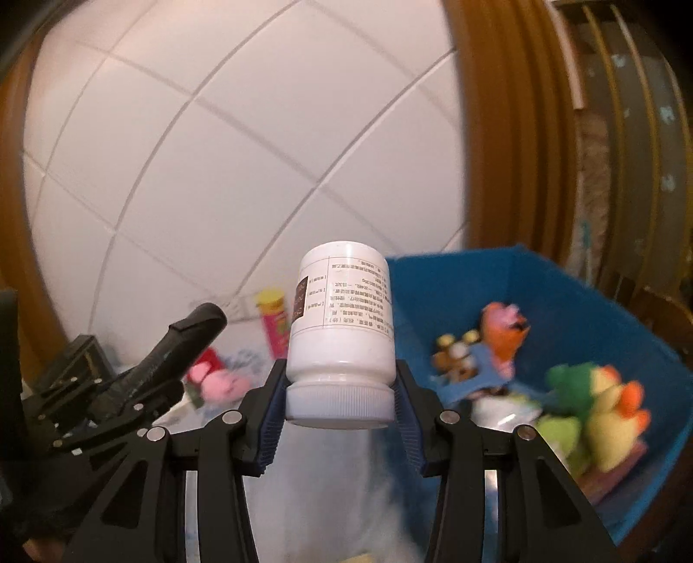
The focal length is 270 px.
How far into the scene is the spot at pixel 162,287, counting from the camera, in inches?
The camera is 25.6 in from the spot at pixel 162,287.
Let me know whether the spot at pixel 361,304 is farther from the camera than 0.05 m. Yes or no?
Yes.
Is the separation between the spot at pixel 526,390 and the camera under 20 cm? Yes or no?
No.
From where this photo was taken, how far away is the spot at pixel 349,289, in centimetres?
It's 10.7 cm away.
